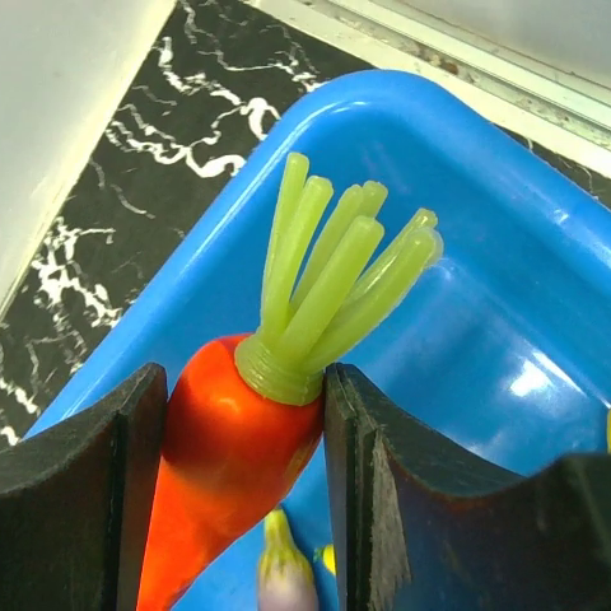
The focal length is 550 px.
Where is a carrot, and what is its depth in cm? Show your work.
Pixel: (243, 406)
Edges: (188, 362), (321, 427)
Apparent size = sqrt((321 - 188)^2 + (427 - 362)^2) = 148 px
Actual size: about 3.7 cm
Distance from the camera = focal length * actual size / apparent size = 550 * 3.7 / 148 = 13.8 cm
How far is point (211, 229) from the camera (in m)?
0.21
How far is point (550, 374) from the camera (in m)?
0.26
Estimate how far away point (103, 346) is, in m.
0.23
